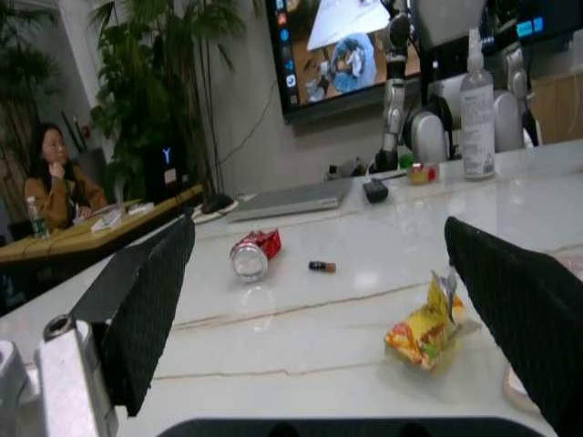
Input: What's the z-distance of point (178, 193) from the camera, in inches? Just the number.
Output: 72.6
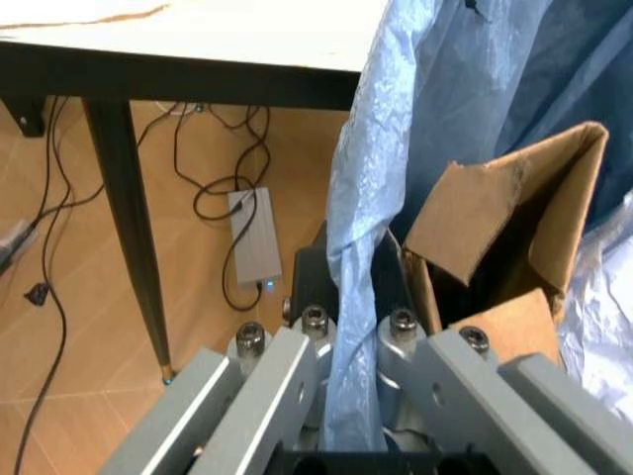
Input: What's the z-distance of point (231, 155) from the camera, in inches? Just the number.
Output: 47.0
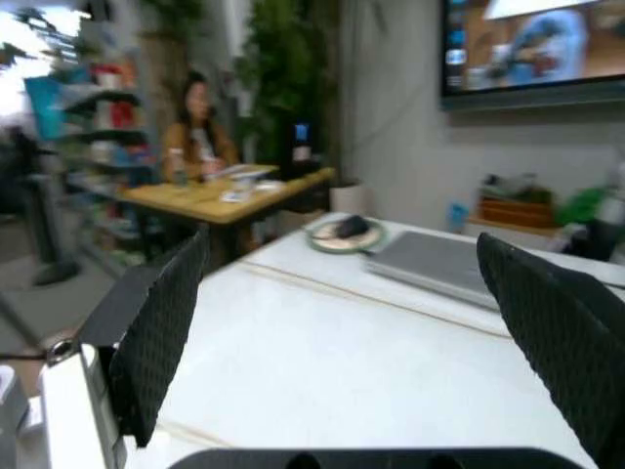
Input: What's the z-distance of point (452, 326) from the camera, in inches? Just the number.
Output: 20.4
